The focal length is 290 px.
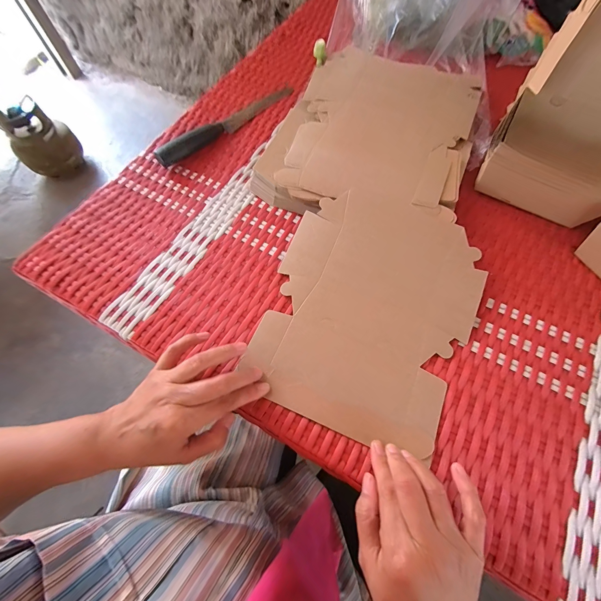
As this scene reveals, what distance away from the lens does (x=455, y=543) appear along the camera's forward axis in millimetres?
205

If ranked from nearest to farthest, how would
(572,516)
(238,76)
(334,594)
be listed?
1. (572,516)
2. (334,594)
3. (238,76)

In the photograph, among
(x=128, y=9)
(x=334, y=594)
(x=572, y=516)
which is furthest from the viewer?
(x=128, y=9)

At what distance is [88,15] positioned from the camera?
1.610 metres

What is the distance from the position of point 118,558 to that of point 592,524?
0.369 meters

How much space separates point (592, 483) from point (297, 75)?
25.94 inches

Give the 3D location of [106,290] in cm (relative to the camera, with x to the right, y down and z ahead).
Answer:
(-21.7, -1.1, 33.1)

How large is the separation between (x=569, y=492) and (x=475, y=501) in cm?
10.9

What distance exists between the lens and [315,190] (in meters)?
0.364

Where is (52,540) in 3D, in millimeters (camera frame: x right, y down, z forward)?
(-162, 157, 193)

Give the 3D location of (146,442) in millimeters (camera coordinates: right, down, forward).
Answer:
(-129, 119, 247)

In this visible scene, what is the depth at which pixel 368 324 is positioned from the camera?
31.3cm

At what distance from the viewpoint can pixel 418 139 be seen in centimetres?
39.1

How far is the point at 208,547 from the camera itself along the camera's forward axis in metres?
0.245

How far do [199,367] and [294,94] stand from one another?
1.534 ft

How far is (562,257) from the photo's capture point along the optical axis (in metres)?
0.349

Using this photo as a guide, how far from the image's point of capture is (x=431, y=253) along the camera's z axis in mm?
331

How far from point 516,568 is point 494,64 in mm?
689

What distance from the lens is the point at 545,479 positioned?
0.255 m

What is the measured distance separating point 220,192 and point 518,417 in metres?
0.424

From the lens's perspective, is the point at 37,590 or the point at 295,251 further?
the point at 295,251

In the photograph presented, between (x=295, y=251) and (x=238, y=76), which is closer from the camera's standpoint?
(x=295, y=251)

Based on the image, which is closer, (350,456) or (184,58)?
(350,456)
